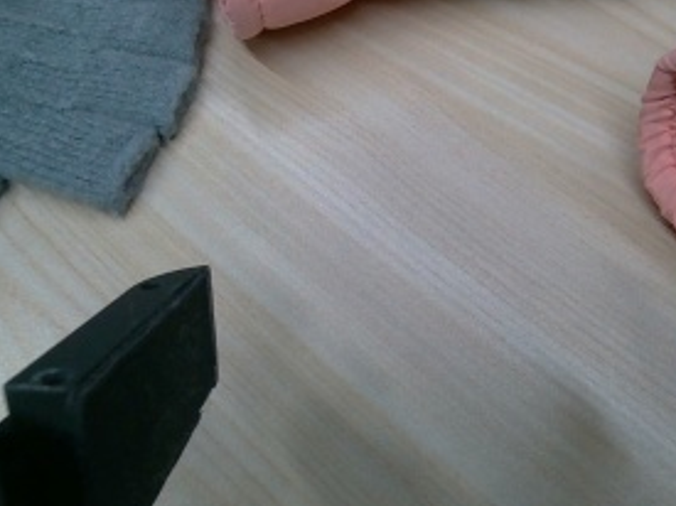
> Tell me how far into the scene the grey glove at x=11, y=79 sits, measured from the camera. (Unit: meters) Number only.
0.166
> Which is further into the scene, the surface at x=549, y=170 or the surface at x=652, y=411?
surface at x=549, y=170
> Compute the depth difference, the surface at x=212, y=97 minus the surface at x=25, y=283. (Unit: meters) Number only.
0.021
> How far is the surface at x=1, y=178 from me, looking through this camera in meters? Number only.
0.151
> What's the depth to the surface at x=175, y=256 in meters? Number only.
0.137
> Tell me how far into the scene the surface at x=392, y=350 sits, measured from the camera. (Unit: meters) Number only.
0.122
